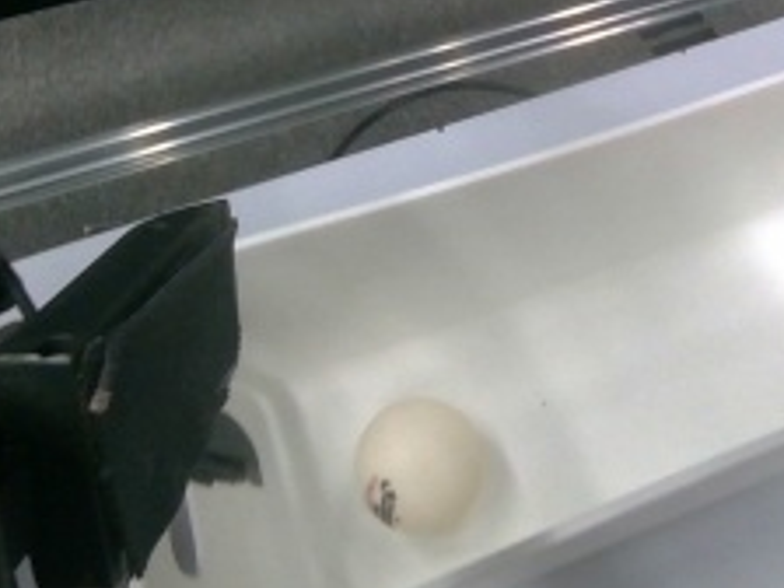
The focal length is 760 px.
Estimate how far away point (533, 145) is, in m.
0.343
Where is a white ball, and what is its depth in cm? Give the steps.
Location: (421, 467)
Edge pixels: (390, 527), (450, 408)
Apparent span = √((450 − 390)² + (527 − 408)²) = 133 px
Physical span ≈ 4.4 cm
Depth = focal length × physical span ÷ apparent span = 760 × 4.4 ÷ 133 = 25.1 cm
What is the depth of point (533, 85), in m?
1.204
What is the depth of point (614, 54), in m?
1.232
